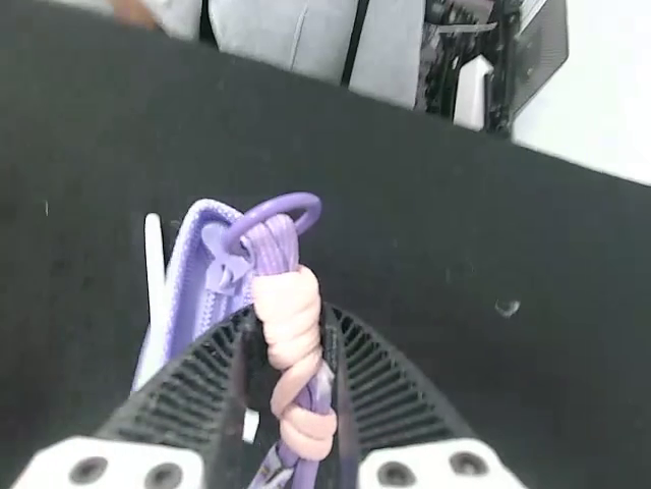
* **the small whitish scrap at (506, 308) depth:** 38.9 centimetres
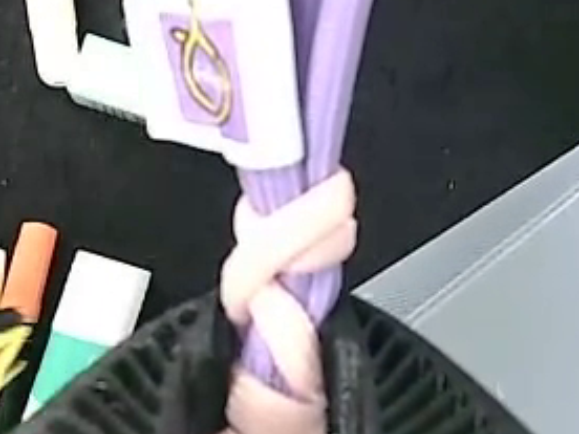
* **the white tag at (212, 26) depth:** 10.3 centimetres
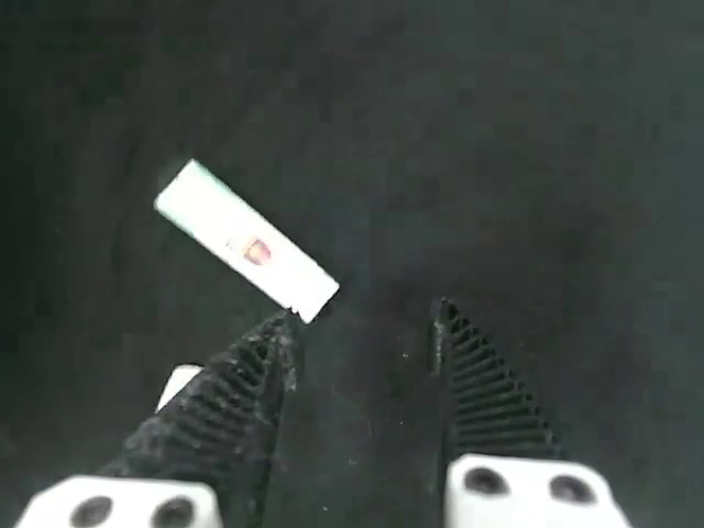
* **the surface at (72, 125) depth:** 16.0 centimetres
